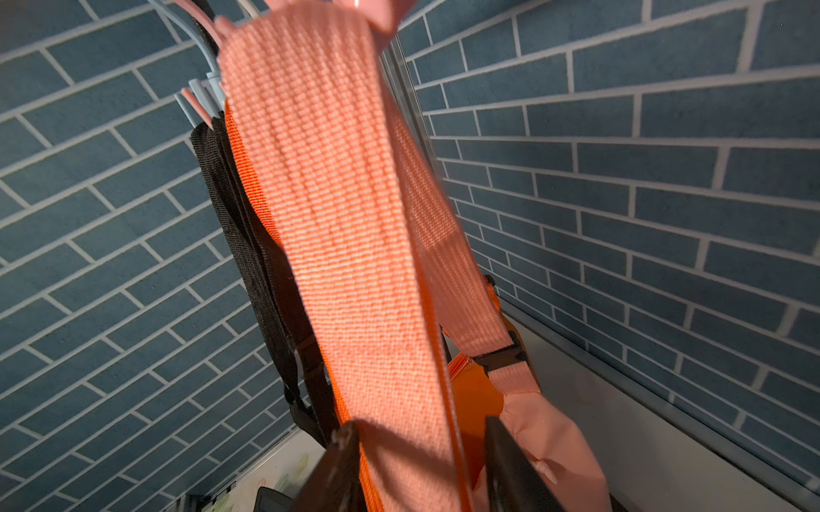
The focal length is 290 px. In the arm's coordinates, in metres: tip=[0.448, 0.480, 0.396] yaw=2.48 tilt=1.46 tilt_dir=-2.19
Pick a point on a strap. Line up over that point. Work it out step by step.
Strap: pixel (345, 222)
Going straight down, the gripper lands at: (415, 429)
Error right in the image ≈ 0.006 m, ignoring height (the point only appears left of the landing spot because of the viewpoint)
Error up in the image ≈ 0.009 m
Image right, in the arm's axes = (cos(yaw), sin(yaw)) = (cos(2.48), sin(2.48)) = (-0.789, 0.614)
Image up, in the arm's axes = (-sin(yaw), cos(yaw)) = (-0.614, -0.789)
Move = error right * image right + error up * image up = 0.006 * (-0.789, 0.614) + 0.009 * (-0.614, -0.789) = (-0.010, -0.003) m
Goal = tip + move = (0.448, 0.480) + (-0.010, -0.003) = (0.438, 0.477) m
Length of the move = sqrt((-0.010)^2 + (-0.003)^2) = 0.010 m
Lined up before moving (within 0.02 m)? 0.010 < 0.02, so yes
